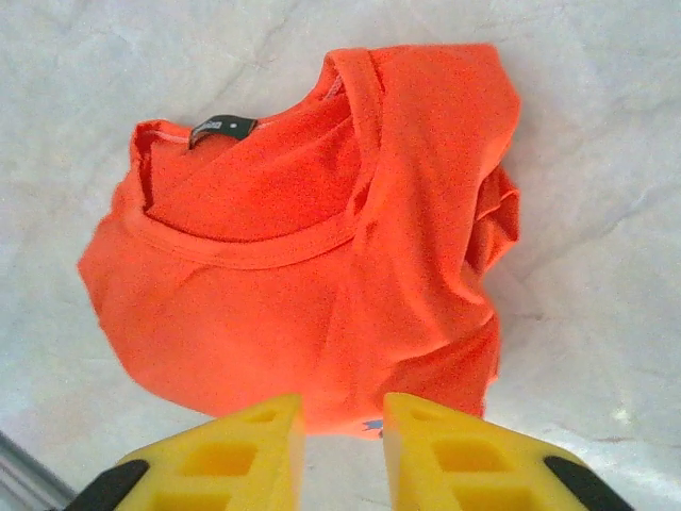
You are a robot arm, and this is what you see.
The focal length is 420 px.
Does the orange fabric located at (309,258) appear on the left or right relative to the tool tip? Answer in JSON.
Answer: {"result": "left"}
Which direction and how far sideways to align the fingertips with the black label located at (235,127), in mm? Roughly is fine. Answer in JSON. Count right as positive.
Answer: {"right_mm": -53}
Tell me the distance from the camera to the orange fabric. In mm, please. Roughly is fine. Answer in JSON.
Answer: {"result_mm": 179}
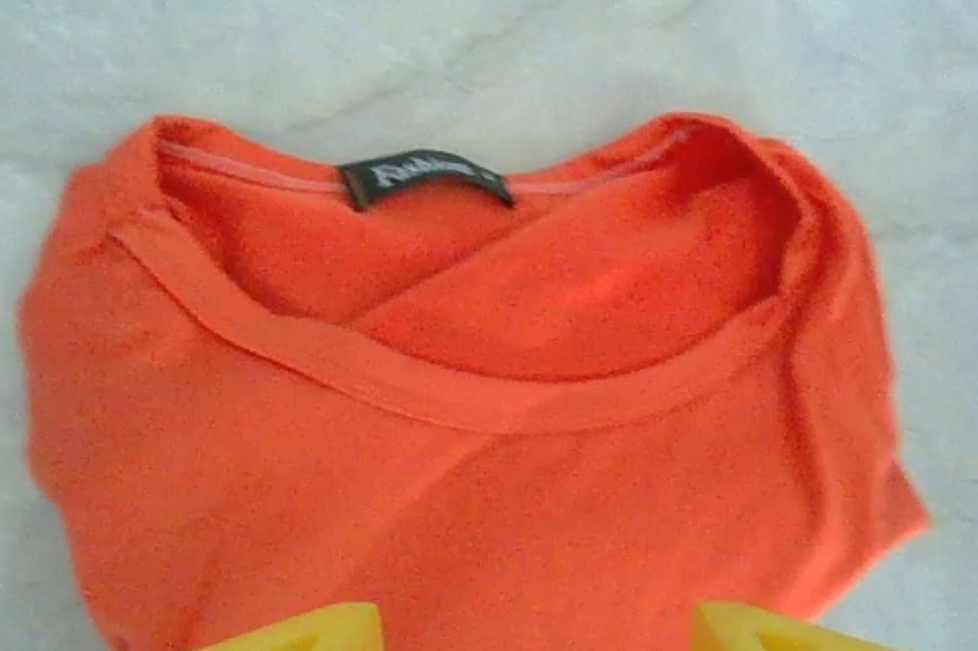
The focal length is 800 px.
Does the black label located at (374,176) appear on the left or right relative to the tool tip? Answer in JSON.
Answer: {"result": "left"}
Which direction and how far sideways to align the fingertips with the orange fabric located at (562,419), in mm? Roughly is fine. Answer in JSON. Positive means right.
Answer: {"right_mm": 8}
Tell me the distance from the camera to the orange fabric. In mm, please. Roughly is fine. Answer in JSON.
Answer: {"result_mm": 210}
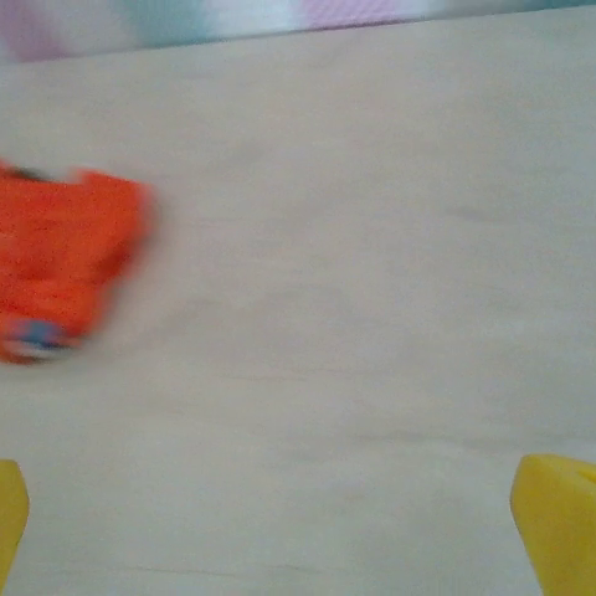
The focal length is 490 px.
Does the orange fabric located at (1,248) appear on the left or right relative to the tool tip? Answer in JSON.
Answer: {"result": "left"}
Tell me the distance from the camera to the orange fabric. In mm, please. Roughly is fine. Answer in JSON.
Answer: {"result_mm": 385}
